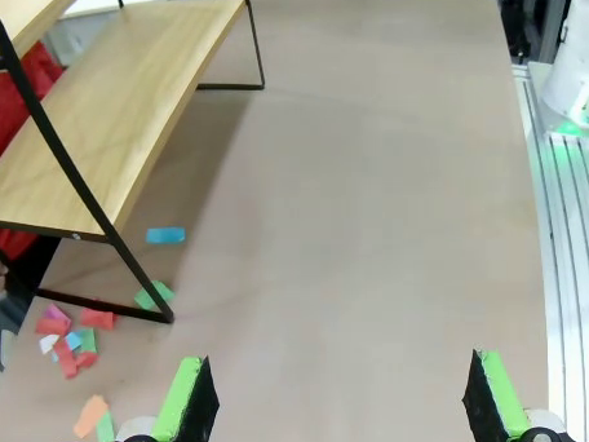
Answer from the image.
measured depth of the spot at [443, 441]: 0.380 meters.
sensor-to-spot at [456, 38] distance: 0.761 meters.
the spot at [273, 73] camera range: 0.742 meters.
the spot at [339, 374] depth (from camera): 0.434 meters.
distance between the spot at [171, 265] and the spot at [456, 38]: 0.618 meters.
